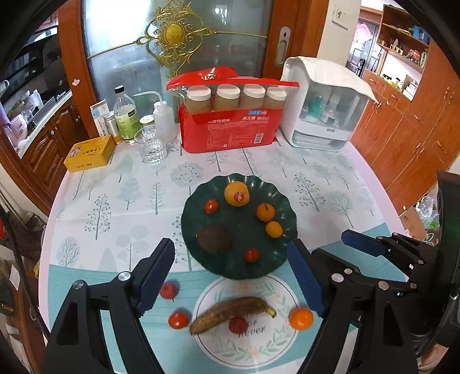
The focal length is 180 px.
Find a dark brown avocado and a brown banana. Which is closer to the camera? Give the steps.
Dark brown avocado: at (215, 239), depth ≈ 29.6 cm
Brown banana: at (233, 314), depth ≈ 24.7 cm
Comparison: 24.7 < 29.6
Answer: brown banana
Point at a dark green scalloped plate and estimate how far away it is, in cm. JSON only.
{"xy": [276, 256], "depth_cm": 32.9}
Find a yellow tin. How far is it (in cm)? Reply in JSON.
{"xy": [89, 154], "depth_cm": 41.6}
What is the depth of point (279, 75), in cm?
51.7
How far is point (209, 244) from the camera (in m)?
0.295
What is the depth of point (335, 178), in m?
0.489
